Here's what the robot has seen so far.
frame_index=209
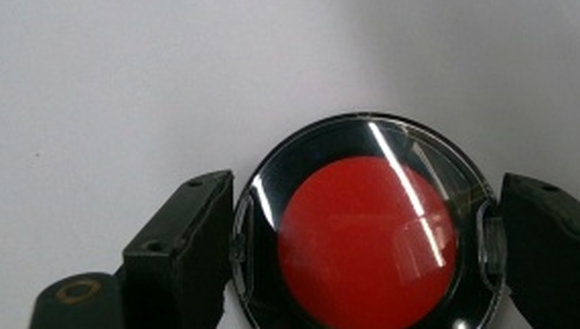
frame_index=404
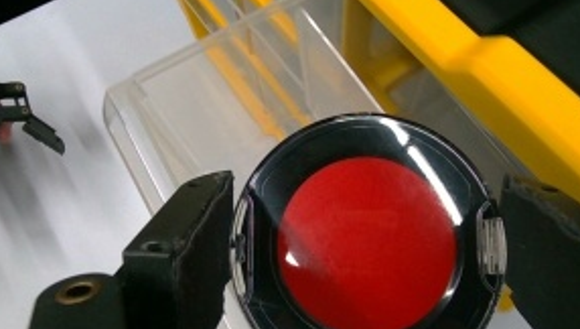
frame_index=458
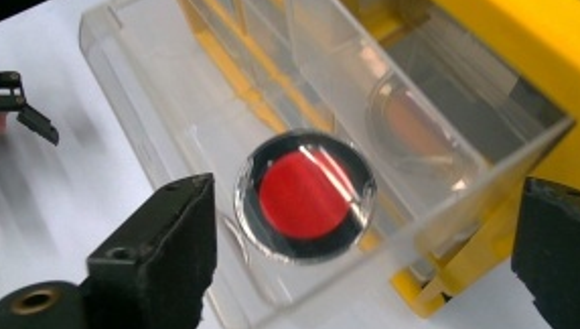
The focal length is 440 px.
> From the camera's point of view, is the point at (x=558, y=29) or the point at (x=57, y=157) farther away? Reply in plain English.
The point at (x=57, y=157), it's more distant.
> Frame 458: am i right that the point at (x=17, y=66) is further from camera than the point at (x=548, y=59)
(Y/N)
Y.
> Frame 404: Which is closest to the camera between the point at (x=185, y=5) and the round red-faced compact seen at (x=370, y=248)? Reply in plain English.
Closer: the round red-faced compact seen at (x=370, y=248)
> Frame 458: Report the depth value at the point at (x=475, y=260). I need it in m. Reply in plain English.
It's about 0.219 m away.
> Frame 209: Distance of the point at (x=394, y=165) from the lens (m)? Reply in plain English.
The point at (x=394, y=165) sits about 0.085 m away.
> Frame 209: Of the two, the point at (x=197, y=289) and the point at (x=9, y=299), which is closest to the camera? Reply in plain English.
Should be the point at (x=197, y=289).
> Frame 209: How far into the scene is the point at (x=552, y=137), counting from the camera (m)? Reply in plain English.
It's about 0.107 m away.
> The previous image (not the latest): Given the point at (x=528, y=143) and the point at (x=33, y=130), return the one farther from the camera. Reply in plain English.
I think the point at (x=33, y=130).
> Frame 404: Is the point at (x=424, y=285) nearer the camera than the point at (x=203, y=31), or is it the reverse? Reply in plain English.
That would be the point at (x=424, y=285).
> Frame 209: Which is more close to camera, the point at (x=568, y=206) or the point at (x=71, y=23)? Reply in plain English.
That's the point at (x=568, y=206).
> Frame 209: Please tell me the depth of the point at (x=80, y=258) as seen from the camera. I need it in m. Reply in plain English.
Close to 0.112 m.
